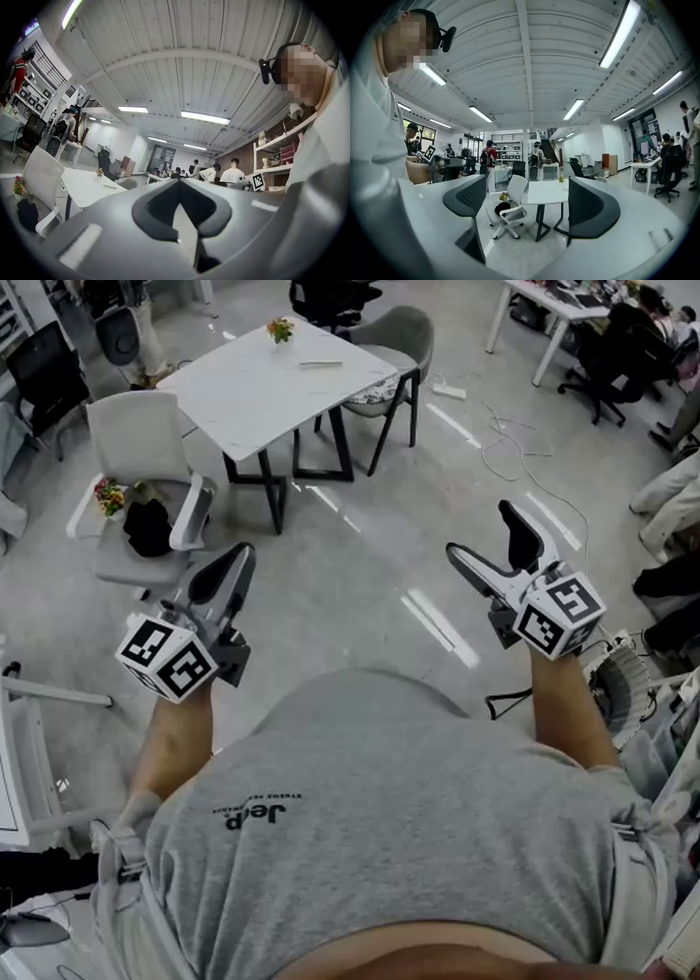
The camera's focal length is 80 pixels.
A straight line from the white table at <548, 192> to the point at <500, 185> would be 2.8 m long.
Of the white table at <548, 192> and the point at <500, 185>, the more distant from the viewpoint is the point at <500, 185>.
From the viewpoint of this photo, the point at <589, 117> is 3.6 m away.
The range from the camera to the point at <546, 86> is 2.0 m.
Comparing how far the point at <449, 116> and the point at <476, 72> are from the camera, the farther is the point at <449, 116>.
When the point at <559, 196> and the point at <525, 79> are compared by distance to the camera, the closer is the point at <559, 196>.
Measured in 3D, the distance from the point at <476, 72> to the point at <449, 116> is 3.3 m.
